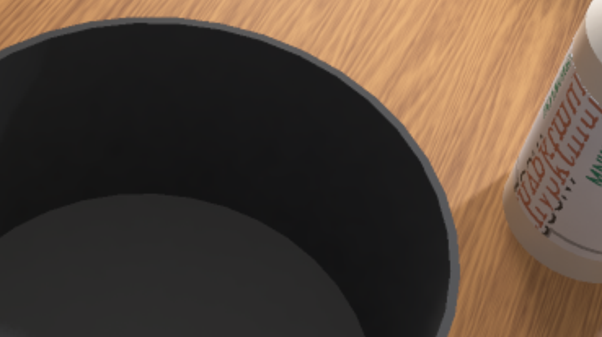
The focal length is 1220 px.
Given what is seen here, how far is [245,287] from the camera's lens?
459 mm

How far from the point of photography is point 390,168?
16.06 inches

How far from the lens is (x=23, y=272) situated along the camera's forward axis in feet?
1.467

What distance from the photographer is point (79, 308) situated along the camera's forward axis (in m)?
0.442
